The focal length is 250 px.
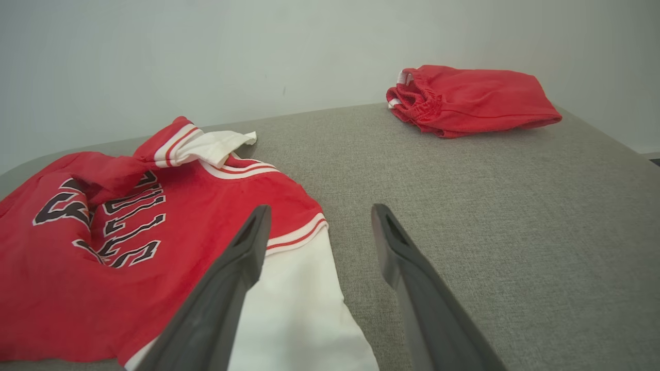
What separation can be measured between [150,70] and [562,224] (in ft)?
2.323

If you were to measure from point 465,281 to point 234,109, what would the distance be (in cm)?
56.7

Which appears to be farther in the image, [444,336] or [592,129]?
[592,129]

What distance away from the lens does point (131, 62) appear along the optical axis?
51.8 centimetres

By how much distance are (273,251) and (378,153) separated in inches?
6.11

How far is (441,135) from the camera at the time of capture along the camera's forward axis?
0.283m

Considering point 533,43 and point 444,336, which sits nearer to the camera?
point 444,336

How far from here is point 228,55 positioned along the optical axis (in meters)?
0.509

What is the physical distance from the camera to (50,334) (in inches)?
6.44

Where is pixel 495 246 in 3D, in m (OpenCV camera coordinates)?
(0.116, 0.044, 0.174)

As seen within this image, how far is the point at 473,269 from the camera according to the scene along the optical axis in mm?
165

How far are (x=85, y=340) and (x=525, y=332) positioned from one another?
272mm

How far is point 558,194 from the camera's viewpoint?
204 millimetres

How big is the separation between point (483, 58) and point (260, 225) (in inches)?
23.48

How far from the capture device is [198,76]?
0.535m

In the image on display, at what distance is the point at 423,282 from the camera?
7.2cm

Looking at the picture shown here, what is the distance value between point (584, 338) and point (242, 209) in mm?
235

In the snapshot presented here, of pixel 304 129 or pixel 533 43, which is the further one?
pixel 533 43

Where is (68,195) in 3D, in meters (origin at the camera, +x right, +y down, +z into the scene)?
(-0.249, 0.010, 0.232)

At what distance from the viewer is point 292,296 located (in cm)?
15.9

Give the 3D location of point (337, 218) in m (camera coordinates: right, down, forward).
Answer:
(0.008, 0.028, 0.210)

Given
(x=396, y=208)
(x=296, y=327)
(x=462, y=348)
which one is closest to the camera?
(x=462, y=348)

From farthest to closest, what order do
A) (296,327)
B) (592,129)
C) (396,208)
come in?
(592,129)
(396,208)
(296,327)
